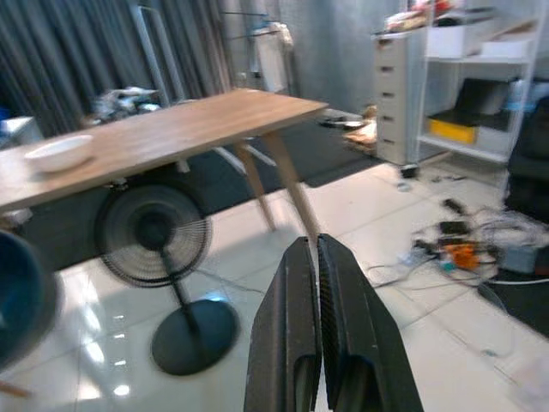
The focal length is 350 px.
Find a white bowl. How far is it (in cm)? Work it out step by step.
Pixel: (58, 153)
Opposite edges: (27, 163), (91, 145)
Apparent size = sqrt((91 - 27)^2 + (163 - 145)^2) = 66 px
True size ≈ 15.0 cm
Distance from the camera = focal length * true size / apparent size = 350 * 15.0 / 66 = 79.5 cm
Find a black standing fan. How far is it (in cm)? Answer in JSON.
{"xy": [154, 235], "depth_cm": 96.3}
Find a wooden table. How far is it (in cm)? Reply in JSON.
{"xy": [164, 134], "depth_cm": 88.8}
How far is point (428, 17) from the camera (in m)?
1.65
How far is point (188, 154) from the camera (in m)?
0.80
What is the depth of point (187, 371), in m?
1.02
